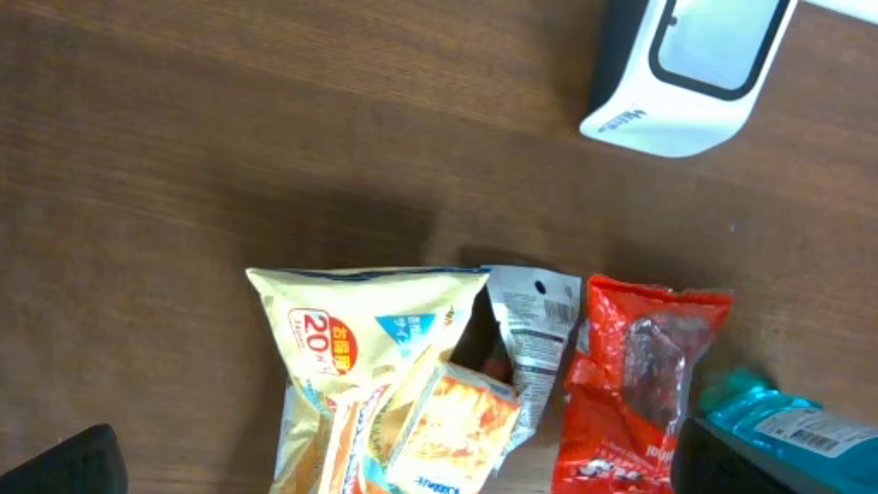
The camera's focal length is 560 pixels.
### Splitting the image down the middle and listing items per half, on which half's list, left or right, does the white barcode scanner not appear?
left

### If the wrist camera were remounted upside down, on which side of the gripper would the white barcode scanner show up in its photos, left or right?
left

